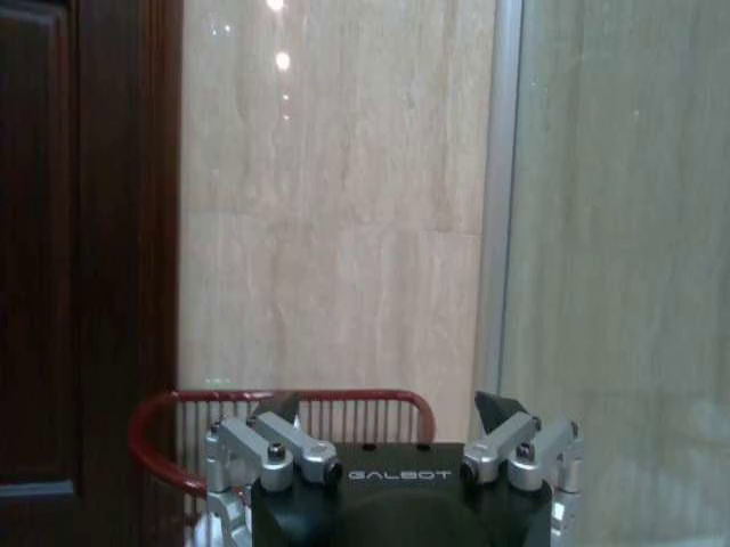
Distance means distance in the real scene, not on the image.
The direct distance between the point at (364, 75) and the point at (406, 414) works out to 16.9 inches.
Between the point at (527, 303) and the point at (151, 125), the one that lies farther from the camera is the point at (527, 303).
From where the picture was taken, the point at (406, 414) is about 24.4 inches away.
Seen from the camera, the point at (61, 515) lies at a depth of 27.0 inches.
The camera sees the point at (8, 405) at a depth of 25.8 inches.
